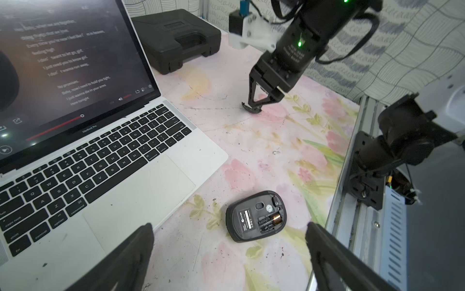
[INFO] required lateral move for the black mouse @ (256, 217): right
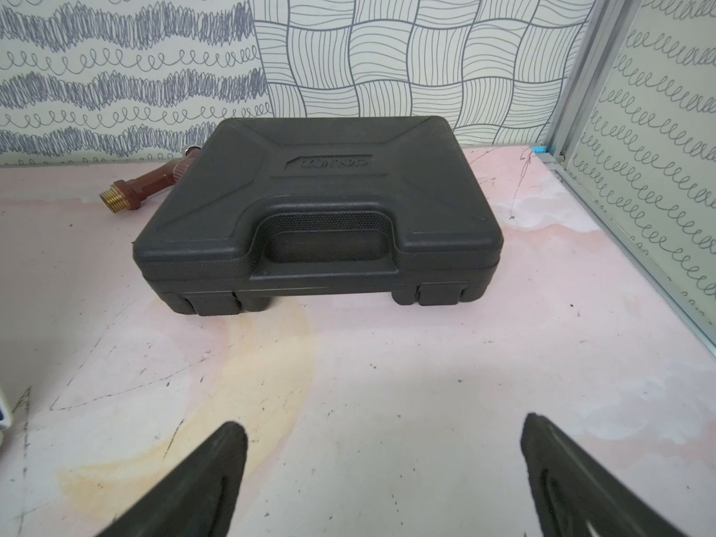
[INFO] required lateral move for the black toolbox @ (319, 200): left
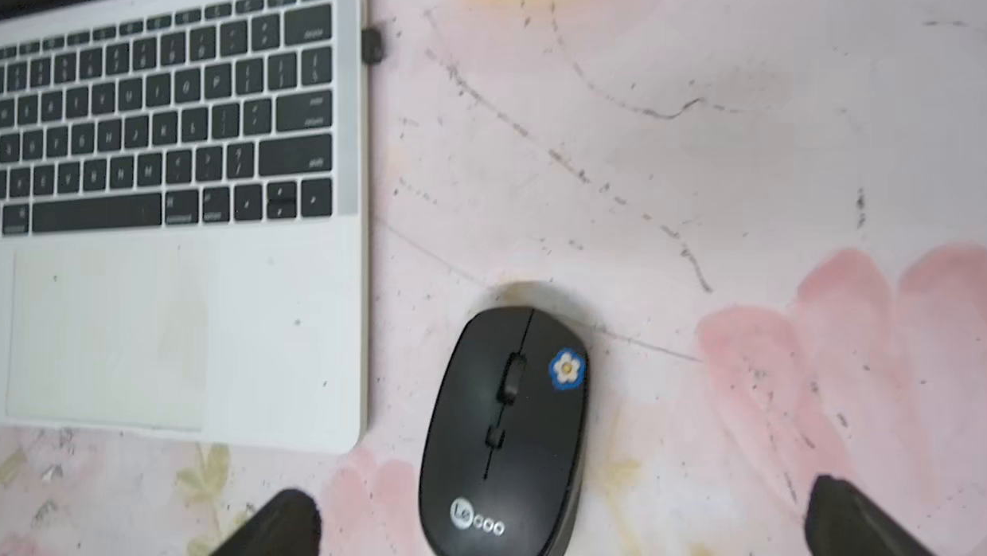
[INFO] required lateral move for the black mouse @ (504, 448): left
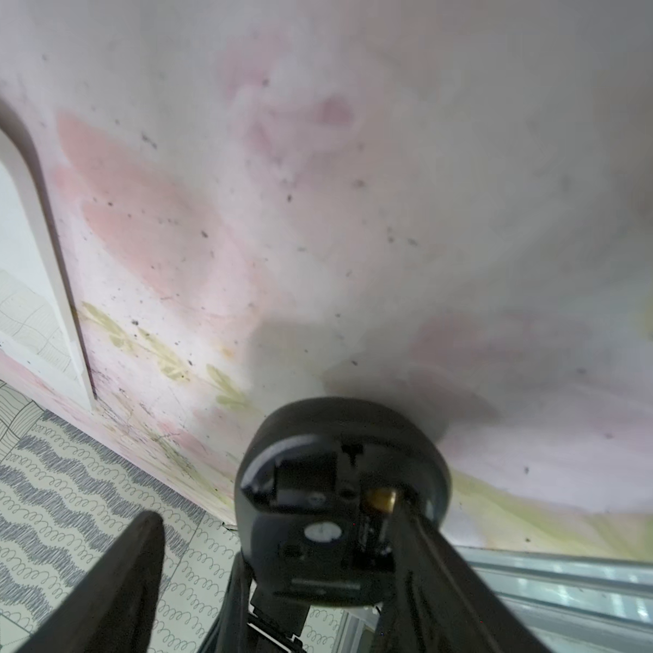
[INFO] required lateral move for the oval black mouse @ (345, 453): right
